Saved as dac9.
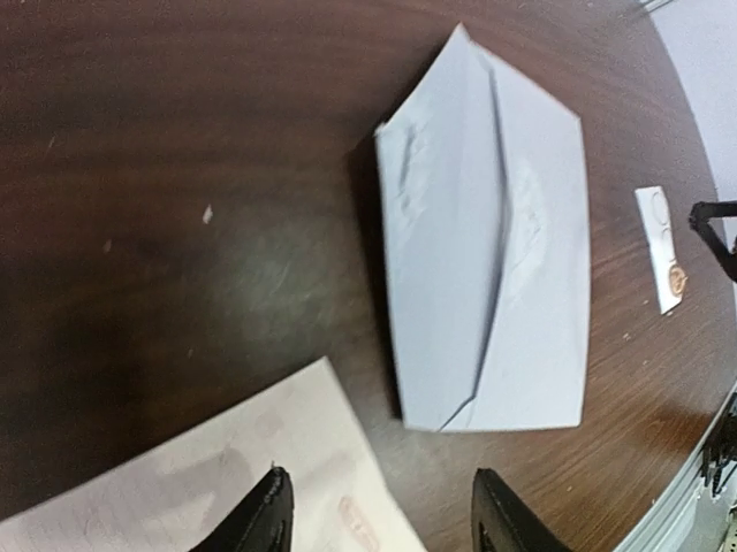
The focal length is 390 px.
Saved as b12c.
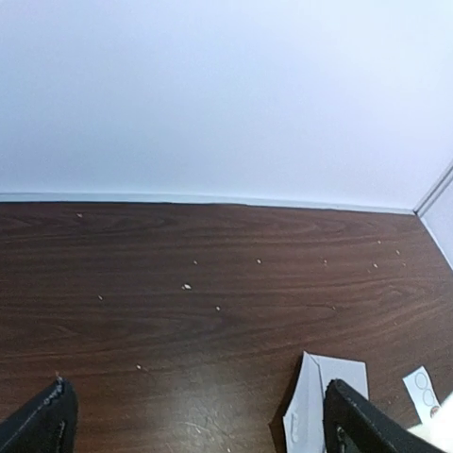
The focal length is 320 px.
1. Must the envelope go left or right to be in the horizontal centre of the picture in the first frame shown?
left
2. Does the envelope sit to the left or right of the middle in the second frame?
right
